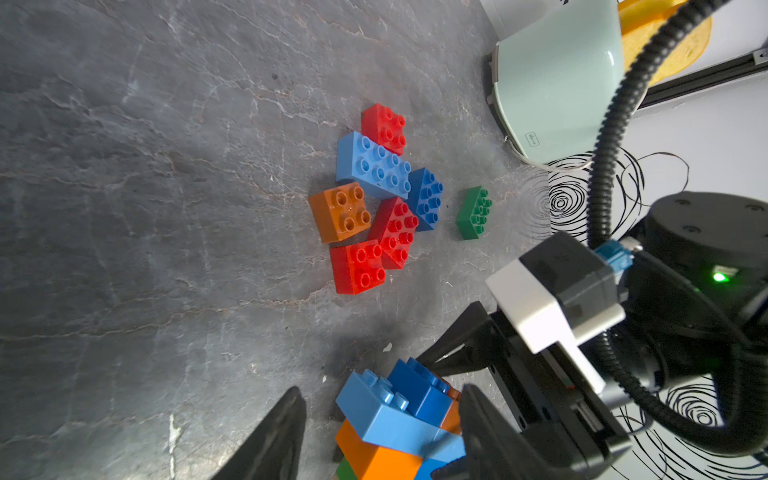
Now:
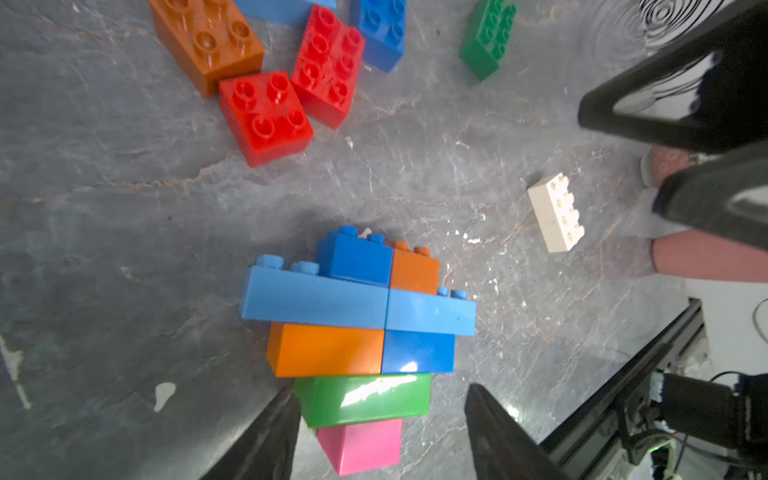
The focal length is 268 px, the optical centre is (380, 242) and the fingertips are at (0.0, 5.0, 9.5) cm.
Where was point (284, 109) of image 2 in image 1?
[375, 267]
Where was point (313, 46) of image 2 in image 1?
[393, 224]
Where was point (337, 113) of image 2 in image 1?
[395, 266]
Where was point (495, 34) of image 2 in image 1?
[480, 218]
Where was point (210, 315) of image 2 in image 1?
[292, 406]
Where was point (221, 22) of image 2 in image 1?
[354, 208]
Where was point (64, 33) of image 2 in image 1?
[262, 194]
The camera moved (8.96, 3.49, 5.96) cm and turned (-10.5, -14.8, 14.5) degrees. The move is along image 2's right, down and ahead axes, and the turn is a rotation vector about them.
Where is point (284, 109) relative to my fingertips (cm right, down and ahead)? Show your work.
In image 1: (375, 267)
Lens distortion: small
Corrected for the turn = (375, 267) rotated by (10.5, 14.8, -14.5) degrees = (445, 209)
Parallax in x = 445 - 284 = 161 px
Pixels from centre = 445 - 380 = 65 px
Depth = (focal length * move right - pixels from centre * move ahead) / parallax = (268 * 8.96 - 65 * 5.96) / 161 = (2401.28 - 387.4) / 161 = 2013.88 / 161 = 12.5 cm
Right of the camera ≈ -4.5 cm
Down from the camera ≈ -5.8 cm
Offset = (right, down, depth) - fingertips = (-4.5, -5.8, 12.5) - (0.0, 5.0, 9.5) = (-4.5, -10.8, 3.0) cm
Would closing now pinch that exact spot? no
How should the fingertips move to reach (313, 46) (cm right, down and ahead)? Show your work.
In image 1: (393, 224)
Lens distortion: small
Corrected for the turn = (393, 224) rotated by (10.5, 14.8, -14.5) degrees = (454, 160)
Parallax in x = 454 - 313 = 141 px
Pixels from centre = 454 - 380 = 74 px
Depth = (focal length * move right - pixels from centre * move ahead) / parallax = (268 * 8.96 - 74 * 5.96) / 141 = (2401.28 - 441.04) / 141 = 1960.24 / 141 = 13.9 cm
Right of the camera ≈ -3.5 cm
Down from the camera ≈ -9.5 cm
Offset = (right, down, depth) - fingertips = (-3.5, -9.5, 13.9) - (0.0, 5.0, 9.5) = (-3.5, -14.5, 4.4) cm
Would closing now pinch that exact spot? no
